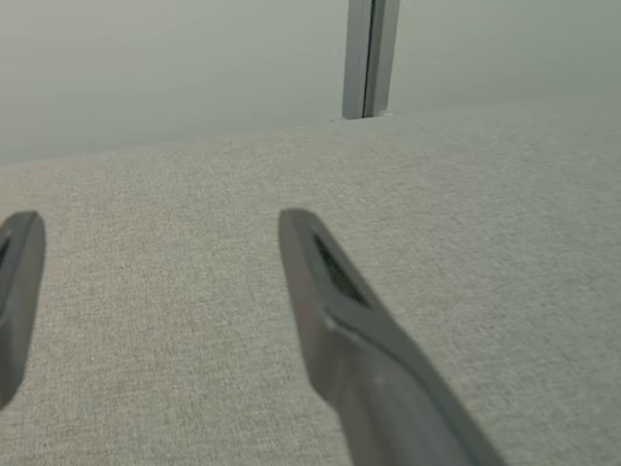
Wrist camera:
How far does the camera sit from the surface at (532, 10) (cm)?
79 centimeters.
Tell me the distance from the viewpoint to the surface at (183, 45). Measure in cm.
68 centimeters.
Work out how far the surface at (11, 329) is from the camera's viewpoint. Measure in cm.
8 centimeters.
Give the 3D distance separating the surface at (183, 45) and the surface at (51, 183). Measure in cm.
35 centimeters.
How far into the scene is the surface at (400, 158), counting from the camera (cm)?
42 centimeters.
